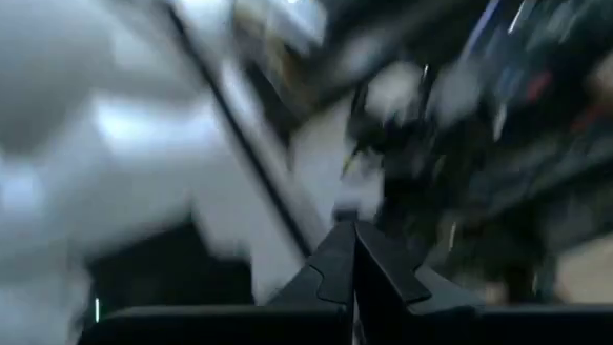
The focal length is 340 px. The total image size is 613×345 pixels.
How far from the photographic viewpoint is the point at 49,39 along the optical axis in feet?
3.209

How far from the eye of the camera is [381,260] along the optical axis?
7.6cm

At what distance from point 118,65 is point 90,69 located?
0.236 ft

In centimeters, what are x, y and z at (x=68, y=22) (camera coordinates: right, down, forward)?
(-66.5, -42.0, 99.1)

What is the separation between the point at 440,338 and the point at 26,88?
3.995 feet

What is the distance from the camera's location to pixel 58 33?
983 millimetres

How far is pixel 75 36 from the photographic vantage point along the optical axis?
99.1 cm

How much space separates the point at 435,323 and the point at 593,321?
1.8 cm

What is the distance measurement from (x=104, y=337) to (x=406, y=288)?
48mm

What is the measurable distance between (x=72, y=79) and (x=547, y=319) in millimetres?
1197

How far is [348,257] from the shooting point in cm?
7.8

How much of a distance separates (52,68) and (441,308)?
120.9 centimetres

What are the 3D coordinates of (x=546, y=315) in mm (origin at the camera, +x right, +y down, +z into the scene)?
(25, 15, 34)

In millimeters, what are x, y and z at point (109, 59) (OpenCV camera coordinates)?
(-560, -323, 1003)

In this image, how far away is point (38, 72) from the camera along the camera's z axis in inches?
37.99

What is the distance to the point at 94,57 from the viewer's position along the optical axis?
997 millimetres

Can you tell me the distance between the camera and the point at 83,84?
0.986 m

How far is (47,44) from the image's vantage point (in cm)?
97.6
